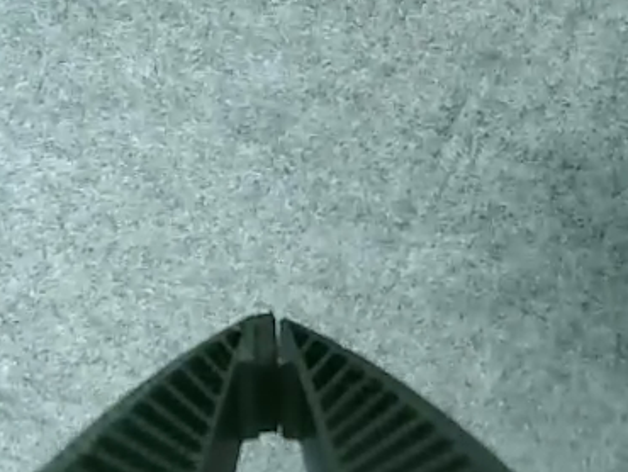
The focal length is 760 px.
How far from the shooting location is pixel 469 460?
91 millimetres

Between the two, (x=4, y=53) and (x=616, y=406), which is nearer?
(x=616, y=406)

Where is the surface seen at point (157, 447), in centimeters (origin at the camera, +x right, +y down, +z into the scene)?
(-2.0, 2.6, 9.7)

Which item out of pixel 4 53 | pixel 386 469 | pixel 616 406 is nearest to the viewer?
pixel 386 469

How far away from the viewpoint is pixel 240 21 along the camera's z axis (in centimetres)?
27.2

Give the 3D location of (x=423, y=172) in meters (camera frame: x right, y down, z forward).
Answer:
(0.038, -0.022, 0.264)

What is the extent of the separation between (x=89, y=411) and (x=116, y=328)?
0.030 meters

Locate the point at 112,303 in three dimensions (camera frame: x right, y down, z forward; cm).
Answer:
(-7.1, 2.4, 27.4)

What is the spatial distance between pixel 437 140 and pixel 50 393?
163mm

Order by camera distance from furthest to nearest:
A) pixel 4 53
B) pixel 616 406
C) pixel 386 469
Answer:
pixel 4 53 → pixel 616 406 → pixel 386 469

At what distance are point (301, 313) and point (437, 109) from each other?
85 mm

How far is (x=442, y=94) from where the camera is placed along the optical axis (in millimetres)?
264

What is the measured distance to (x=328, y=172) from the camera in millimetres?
267

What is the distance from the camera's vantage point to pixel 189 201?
272mm

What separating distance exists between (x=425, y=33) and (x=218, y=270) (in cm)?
11.0

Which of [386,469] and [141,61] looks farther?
[141,61]

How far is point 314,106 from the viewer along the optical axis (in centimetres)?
26.8

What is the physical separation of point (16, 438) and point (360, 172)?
154mm

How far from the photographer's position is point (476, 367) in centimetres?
26.0

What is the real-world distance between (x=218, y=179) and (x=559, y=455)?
0.149 m

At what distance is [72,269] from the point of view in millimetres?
276

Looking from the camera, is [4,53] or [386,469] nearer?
[386,469]

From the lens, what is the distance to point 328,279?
266mm
